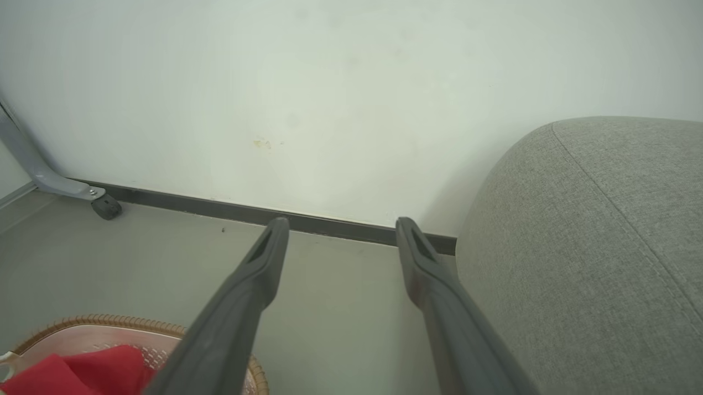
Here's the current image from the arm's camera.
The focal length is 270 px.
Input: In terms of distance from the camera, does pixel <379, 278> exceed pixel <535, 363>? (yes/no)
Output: yes
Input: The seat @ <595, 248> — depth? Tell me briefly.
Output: Roughly 0.168 metres.
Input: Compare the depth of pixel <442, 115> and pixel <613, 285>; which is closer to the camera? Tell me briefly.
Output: The closer one is pixel <613, 285>.
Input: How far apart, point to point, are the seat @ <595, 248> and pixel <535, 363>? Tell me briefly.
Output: About 0.089 metres.
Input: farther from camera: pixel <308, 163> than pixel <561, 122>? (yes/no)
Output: yes
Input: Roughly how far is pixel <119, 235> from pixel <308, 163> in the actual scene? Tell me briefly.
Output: Close to 0.477 metres.
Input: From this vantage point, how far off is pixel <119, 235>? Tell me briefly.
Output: Roughly 0.596 metres.
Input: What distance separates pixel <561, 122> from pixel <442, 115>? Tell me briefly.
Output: ~0.141 metres
